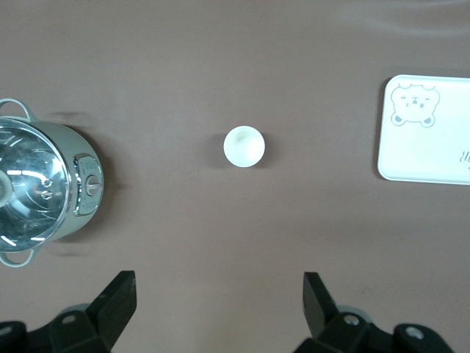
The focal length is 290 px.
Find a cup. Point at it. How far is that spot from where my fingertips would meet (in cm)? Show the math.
Where the fingertips would meet: at (219, 287), depth ~ 16.4 cm
Cup: at (244, 145), depth ~ 56.8 cm
Forward = object depth - fingertip depth = 56.8 - 16.4 = 40.4 cm
Right of the fingertips ~ 2.4 cm
Down from the fingertips ~ -12.9 cm
Distance = sqrt(forward**2 + right**2 + down**2) = sqrt(40.4**2 + 2.4**2 + (-12.9)**2) = 42.5 cm
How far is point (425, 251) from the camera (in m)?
0.63
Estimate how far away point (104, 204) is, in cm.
63.9
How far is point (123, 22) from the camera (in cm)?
60.5
